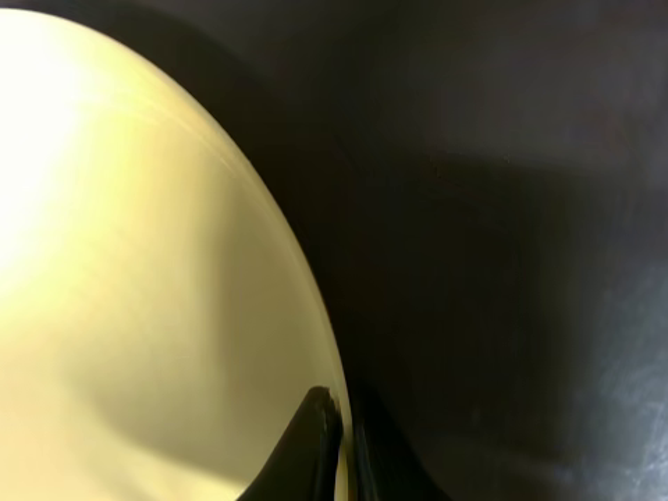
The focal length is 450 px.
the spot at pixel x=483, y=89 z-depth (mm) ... 83
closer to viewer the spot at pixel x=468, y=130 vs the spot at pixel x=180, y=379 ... spot at pixel x=468, y=130
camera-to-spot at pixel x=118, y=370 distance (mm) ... 117
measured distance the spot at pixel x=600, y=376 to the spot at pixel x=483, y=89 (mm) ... 56
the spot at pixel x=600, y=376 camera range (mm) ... 80
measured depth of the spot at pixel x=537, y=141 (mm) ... 80
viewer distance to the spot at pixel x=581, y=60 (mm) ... 77
